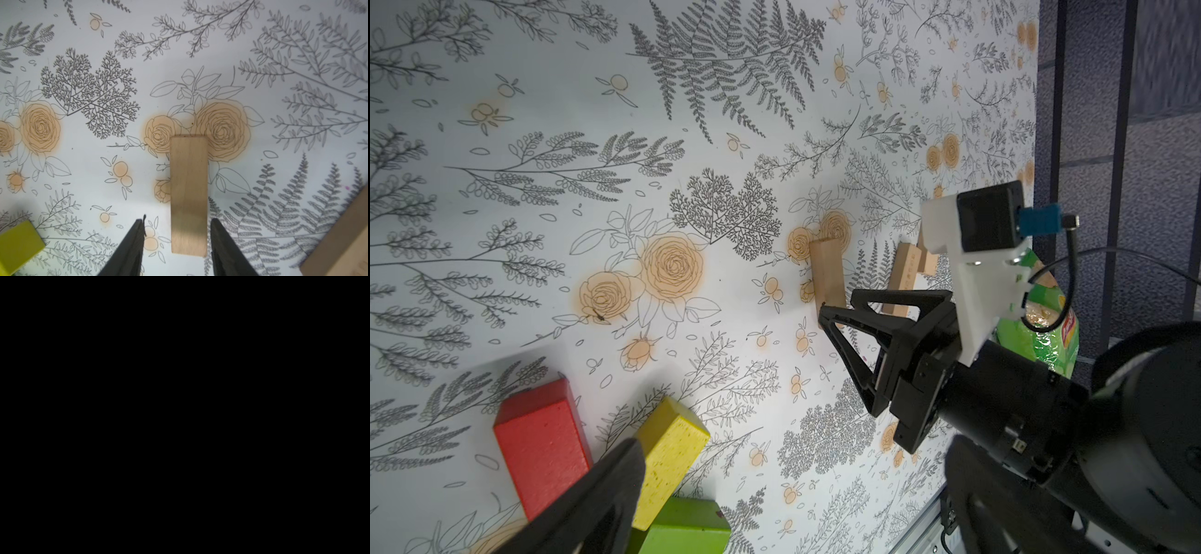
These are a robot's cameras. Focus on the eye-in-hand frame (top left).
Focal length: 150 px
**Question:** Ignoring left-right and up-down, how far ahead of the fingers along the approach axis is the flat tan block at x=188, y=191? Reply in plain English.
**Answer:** The forward distance from the fingertips along the gripper's pointing direction to the flat tan block at x=188, y=191 is 0.014 metres.

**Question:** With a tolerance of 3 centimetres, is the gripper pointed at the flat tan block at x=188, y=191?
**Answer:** Yep.

